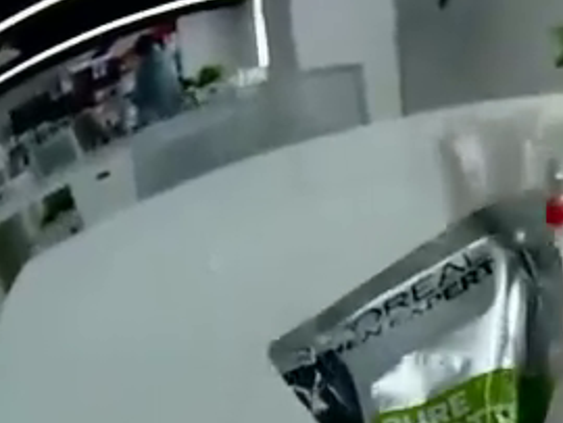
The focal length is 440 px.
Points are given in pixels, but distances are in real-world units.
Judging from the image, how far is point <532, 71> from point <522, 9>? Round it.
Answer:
43 cm
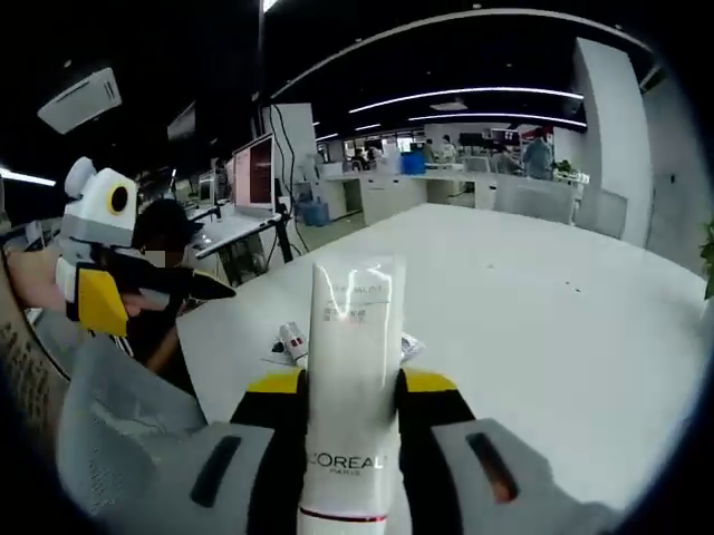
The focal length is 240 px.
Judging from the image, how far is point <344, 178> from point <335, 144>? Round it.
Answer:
251 cm
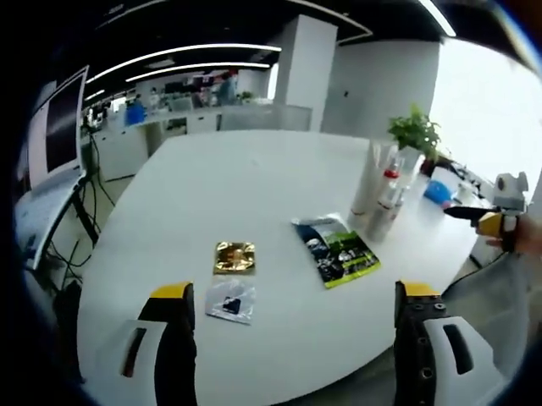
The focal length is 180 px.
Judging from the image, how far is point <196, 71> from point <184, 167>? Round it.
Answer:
512 cm
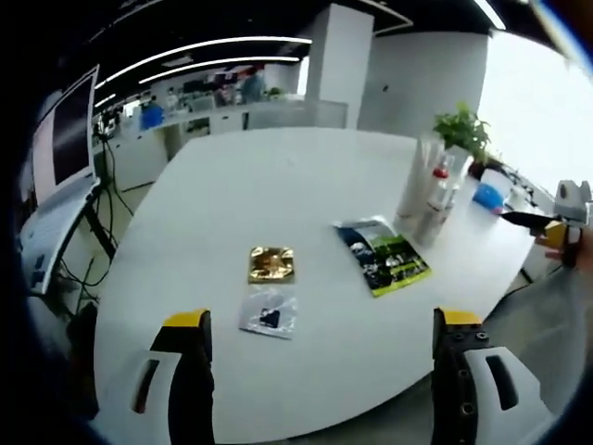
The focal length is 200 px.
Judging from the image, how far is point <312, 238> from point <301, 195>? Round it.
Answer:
14 cm
